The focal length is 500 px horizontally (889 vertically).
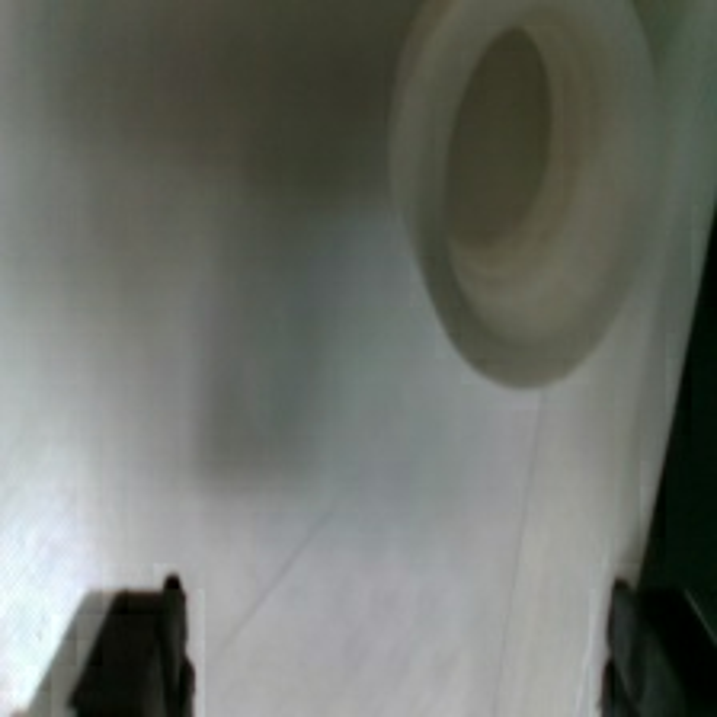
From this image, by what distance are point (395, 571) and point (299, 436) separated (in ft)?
0.110

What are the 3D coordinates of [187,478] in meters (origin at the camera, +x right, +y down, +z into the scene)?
(-0.043, 0.017, 0.124)

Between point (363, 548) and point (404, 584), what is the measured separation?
13 millimetres

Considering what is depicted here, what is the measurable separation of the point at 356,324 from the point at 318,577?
0.040m

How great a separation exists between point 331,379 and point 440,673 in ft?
0.191

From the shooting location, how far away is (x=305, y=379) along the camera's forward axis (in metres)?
0.122

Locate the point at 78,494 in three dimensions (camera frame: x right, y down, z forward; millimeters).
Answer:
(-68, 19, 121)

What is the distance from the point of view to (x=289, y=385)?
0.122 m

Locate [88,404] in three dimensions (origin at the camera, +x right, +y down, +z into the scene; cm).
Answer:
(-6.4, 0.7, 11.8)

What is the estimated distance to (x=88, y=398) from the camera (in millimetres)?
118

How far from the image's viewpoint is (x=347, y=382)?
0.404ft

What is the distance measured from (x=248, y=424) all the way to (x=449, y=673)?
0.225ft

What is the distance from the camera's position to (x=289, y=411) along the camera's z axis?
12.3 cm

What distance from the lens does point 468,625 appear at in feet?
0.451

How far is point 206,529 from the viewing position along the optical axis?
127 mm

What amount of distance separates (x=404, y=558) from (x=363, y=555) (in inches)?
0.43

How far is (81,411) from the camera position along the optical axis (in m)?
0.118

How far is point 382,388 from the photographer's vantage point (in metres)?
0.124
